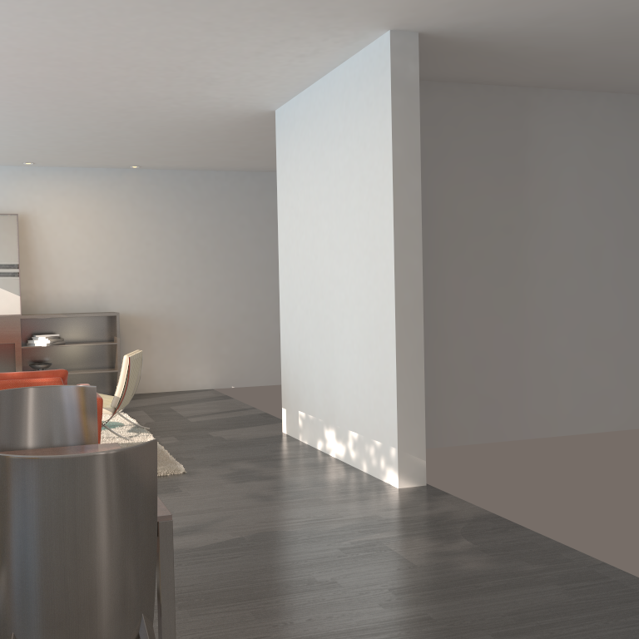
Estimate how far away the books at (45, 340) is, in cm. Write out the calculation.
Opposite edges: (27, 341), (63, 341)
Actual span ≈ 47.6 cm
Span in pixels = 63 - 27 = 36 px
Focal length ≈ 740 px
Depth = focal length * actual span / span in pixels = 740 * 47.6 / 36 = 978.4 cm
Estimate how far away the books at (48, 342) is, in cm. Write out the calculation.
Opposite edges: (27, 342), (64, 342)
Actual span ≈ 48.0 cm
Span in pixels = 64 - 27 = 37 px
Depth = focal length * actual span / span in pixels = 740 * 48.0 / 37 = 960.0 cm
